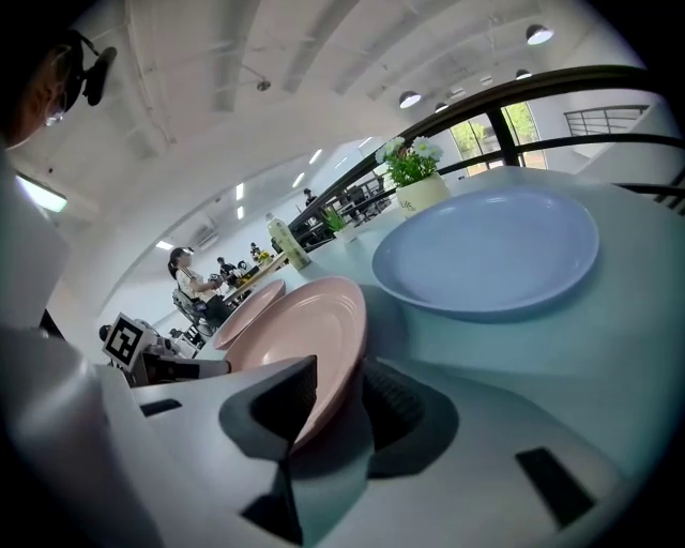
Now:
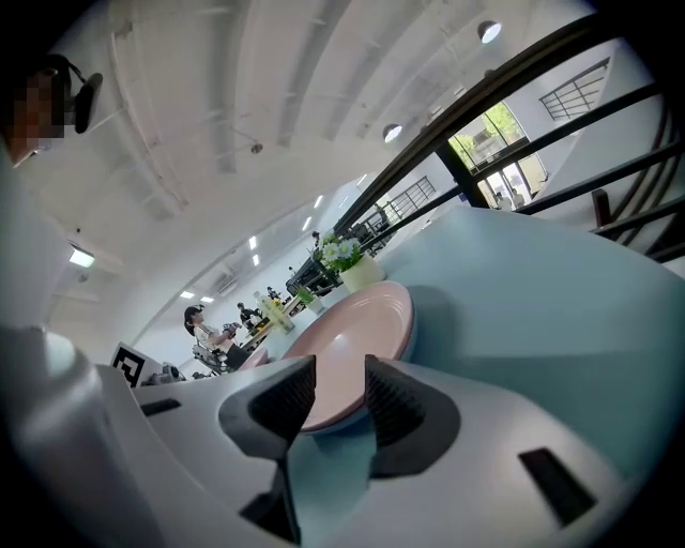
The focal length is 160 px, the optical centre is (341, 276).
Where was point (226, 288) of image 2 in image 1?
[206, 241]
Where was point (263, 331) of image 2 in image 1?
[249, 283]
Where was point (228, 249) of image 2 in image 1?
[212, 195]
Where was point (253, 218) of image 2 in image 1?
[243, 164]
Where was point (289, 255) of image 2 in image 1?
[276, 211]
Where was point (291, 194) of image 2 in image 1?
[290, 142]
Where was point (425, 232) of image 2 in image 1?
[473, 179]
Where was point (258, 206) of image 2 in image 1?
[252, 150]
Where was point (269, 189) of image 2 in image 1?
[266, 134]
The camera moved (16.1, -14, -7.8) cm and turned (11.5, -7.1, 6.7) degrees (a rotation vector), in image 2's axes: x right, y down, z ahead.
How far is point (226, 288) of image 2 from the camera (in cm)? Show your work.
Match in image 1: (206, 241)
Lens distortion: too large to triangulate
Depth ~ 465.8 cm
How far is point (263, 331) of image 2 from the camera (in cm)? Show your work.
Match in image 1: (249, 283)
Lens distortion: too large to triangulate
Depth ~ 182.2 cm
